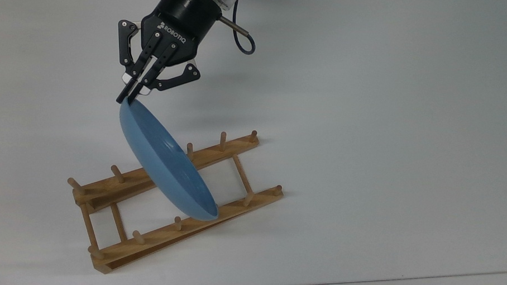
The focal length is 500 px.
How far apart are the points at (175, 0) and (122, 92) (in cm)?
13.5
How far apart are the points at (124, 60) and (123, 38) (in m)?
0.029
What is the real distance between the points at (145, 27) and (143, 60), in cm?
4.3
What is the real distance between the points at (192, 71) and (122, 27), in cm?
10.7
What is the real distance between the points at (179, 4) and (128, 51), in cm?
9.0
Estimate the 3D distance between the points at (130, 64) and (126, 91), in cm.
3.6
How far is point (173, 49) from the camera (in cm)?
63.5
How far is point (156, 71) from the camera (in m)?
0.640
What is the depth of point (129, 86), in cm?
63.9
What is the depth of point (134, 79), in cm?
64.4
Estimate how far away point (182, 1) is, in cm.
62.2
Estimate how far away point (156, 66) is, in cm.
63.6
